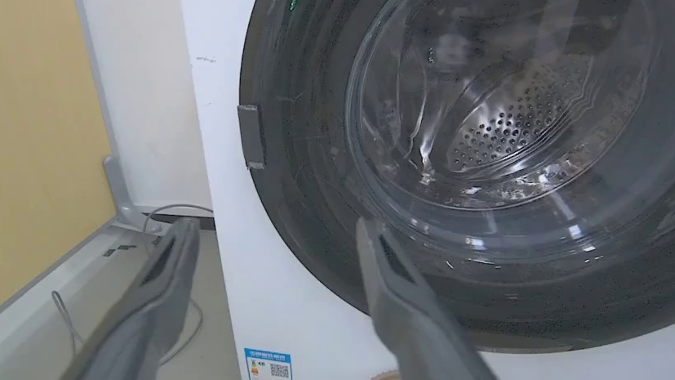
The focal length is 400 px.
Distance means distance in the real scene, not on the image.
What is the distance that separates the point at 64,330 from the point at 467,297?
819 millimetres

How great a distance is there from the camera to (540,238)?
0.444m

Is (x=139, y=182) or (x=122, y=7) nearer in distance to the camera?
(x=122, y=7)

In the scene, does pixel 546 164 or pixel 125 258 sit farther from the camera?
pixel 125 258

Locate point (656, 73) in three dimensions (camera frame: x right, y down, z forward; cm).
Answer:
(28.0, -10.3, 37.9)

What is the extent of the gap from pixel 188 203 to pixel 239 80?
0.794 metres

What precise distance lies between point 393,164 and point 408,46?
0.122 metres

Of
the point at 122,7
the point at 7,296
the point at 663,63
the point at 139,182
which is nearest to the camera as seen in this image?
the point at 663,63

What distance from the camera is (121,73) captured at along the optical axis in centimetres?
94.0

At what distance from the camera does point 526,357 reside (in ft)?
1.608

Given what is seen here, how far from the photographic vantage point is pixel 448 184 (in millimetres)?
455

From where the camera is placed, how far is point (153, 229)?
1065 millimetres

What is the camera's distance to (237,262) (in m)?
0.483

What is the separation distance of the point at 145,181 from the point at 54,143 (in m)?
0.279

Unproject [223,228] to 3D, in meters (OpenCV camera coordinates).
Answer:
(-0.136, 0.046, 0.461)

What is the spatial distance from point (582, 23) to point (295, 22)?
247mm

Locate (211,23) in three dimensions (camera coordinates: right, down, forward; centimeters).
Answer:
(-11.7, -15.5, 36.2)

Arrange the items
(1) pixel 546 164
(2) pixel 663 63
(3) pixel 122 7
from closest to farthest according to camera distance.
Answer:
(2) pixel 663 63
(1) pixel 546 164
(3) pixel 122 7

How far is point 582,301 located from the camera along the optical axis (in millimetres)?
407

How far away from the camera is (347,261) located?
0.420m

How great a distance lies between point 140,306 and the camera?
0.076m

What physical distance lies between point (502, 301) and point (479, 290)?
0.080ft

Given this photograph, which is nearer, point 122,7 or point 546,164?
point 546,164
